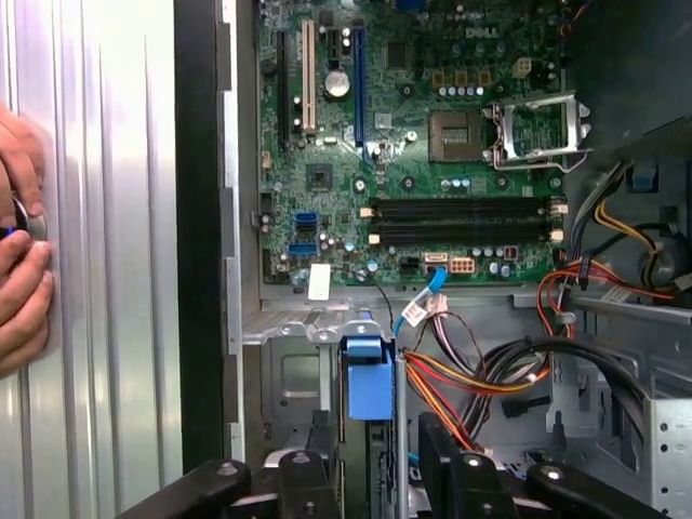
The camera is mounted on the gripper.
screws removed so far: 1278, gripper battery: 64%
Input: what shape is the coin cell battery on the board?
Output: Round, like a disc
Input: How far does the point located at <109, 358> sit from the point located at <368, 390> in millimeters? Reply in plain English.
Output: About 270 mm, straight-line.
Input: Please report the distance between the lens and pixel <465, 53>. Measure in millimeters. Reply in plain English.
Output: 342 mm, roughly.
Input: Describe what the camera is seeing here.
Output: An open desktop PC case with a green motherboard and bundled cables, gripper jaws at the bottom edge, and someone's hands at the left over a ridged silvery surface.
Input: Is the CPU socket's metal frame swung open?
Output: Yes, the metal frame is flipped open to the side of the socket.
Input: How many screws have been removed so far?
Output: 1278 screws have been removed so far.
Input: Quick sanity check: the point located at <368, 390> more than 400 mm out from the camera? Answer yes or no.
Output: No
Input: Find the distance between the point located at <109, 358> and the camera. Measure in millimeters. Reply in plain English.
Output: 367 mm from the camera.
